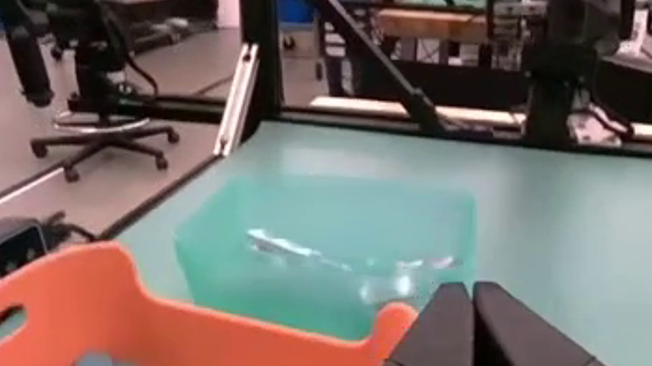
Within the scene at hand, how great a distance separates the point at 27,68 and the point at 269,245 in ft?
1.41

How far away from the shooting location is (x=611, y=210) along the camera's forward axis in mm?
554

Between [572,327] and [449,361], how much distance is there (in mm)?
352

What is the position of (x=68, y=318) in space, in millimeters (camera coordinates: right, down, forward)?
(-130, 70, 324)

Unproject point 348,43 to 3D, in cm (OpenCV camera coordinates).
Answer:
(3.0, -16.8, 75.1)

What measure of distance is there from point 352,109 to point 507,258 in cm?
40.9

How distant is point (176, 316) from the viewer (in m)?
0.33

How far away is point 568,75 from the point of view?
673 millimetres

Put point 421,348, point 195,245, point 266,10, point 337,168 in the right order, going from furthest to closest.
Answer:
1. point 266,10
2. point 337,168
3. point 195,245
4. point 421,348

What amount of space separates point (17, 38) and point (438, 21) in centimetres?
145.8

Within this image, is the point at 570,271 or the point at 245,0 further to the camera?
the point at 245,0

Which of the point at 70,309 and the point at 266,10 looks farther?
the point at 266,10

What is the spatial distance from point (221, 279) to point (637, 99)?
267.9 cm

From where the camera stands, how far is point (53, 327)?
12.51 inches

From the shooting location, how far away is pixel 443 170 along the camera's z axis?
65.2cm

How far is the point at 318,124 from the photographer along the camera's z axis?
0.81m

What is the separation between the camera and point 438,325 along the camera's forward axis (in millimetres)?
83

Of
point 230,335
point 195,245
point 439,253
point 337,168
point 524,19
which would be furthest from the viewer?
point 337,168

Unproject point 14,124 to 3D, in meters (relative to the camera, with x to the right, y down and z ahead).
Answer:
(-1.655, -0.308, 3.494)

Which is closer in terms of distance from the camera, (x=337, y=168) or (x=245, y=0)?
(x=337, y=168)

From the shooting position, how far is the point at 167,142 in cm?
325.3

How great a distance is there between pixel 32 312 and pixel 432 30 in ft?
5.79

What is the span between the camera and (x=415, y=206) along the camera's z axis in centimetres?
44.8
